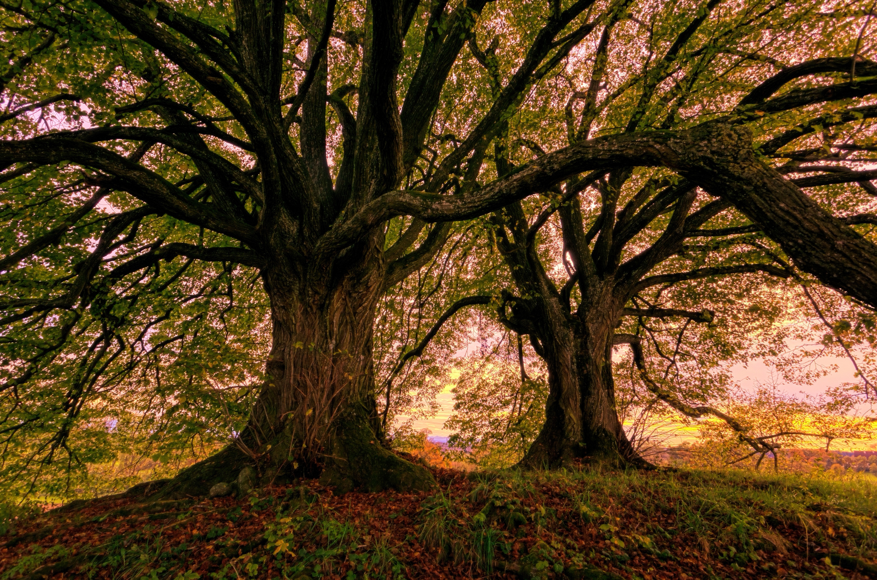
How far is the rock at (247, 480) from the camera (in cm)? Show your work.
Edge pixels: (245, 466), (245, 495)
Actual span ≈ 34.8 cm
Span in pixels = 495 - 466 = 29 px
Focal length ≈ 350 px
Depth = focal length · actual span / span in pixels = 350 · 34.8 / 29 = 420.0 cm
